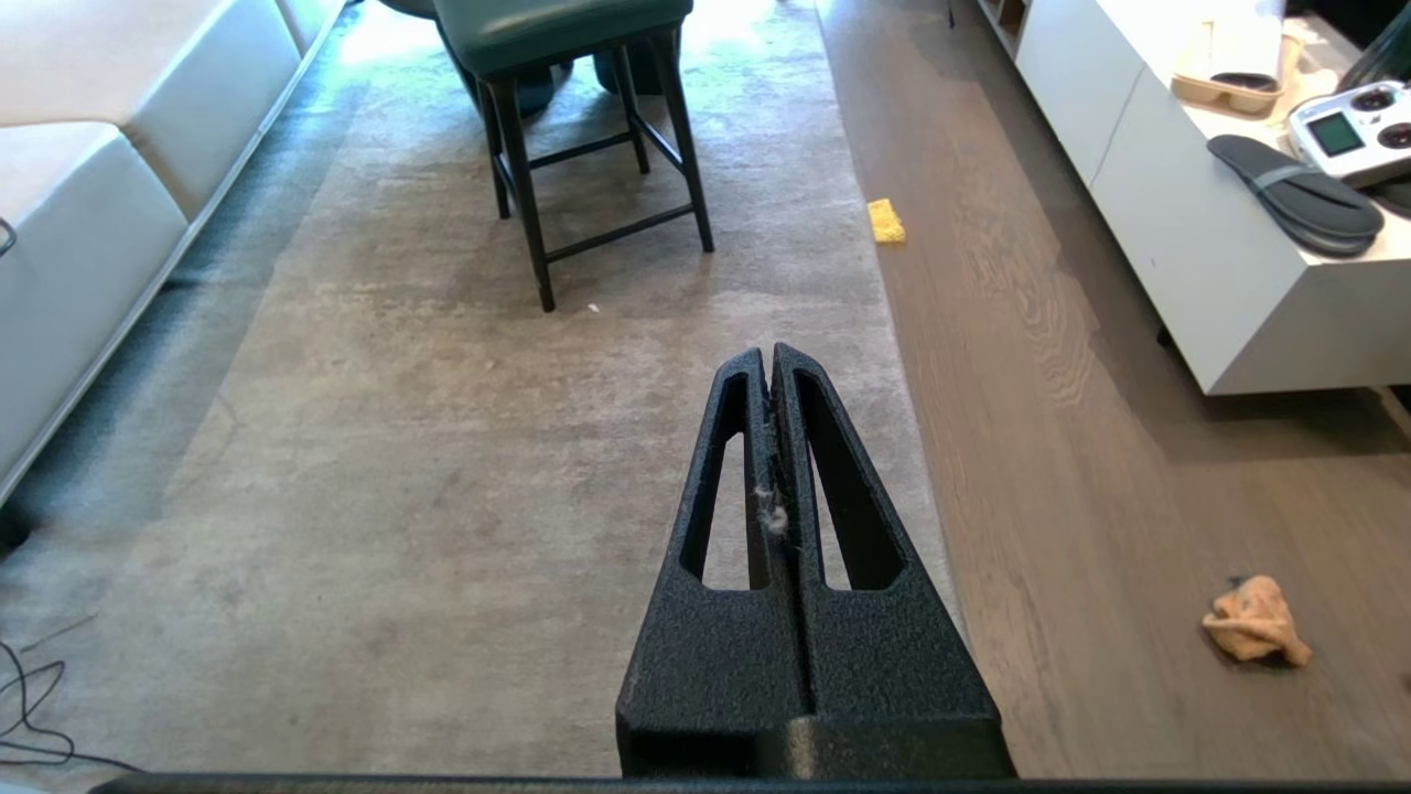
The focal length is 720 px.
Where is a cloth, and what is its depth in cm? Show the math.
Position in the image: (1253, 622)
Opposite edges: (1227, 654), (1290, 613)
Apparent span = √((1290 − 1227)² + (654 − 613)²) = 75 px
True span ≈ 10.9 cm
Depth = focal length × true span ÷ apparent span = 720 × 10.9 ÷ 75 = 104.6 cm
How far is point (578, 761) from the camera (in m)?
1.02
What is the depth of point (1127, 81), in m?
1.39
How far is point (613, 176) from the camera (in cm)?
186.7
